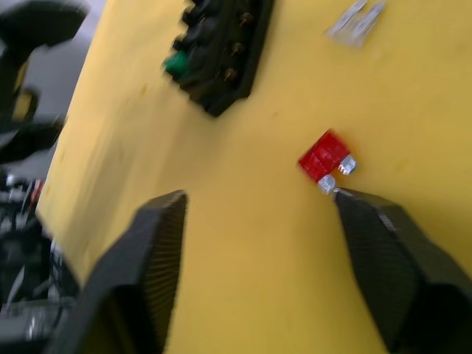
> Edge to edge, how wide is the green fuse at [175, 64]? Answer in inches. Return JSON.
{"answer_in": 0.6}
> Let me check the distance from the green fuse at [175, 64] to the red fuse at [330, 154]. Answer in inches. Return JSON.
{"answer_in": 4.1}
